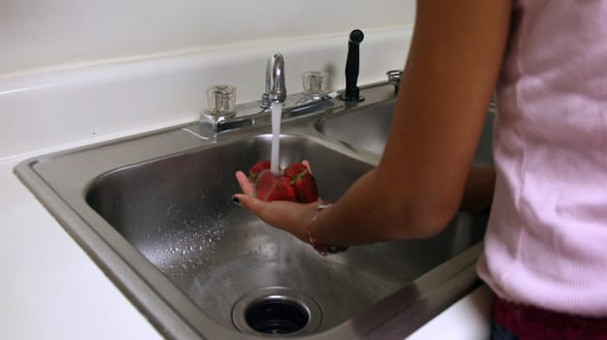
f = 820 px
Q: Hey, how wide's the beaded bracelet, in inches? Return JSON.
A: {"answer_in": 2.2}
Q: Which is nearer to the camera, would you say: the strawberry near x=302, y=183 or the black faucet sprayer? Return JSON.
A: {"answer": "strawberry"}
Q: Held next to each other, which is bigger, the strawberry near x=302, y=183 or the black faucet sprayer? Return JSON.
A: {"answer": "black faucet sprayer"}
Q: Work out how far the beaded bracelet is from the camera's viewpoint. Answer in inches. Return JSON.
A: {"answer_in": 36.1}
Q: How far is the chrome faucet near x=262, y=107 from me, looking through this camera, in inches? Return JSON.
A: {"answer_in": 51.4}
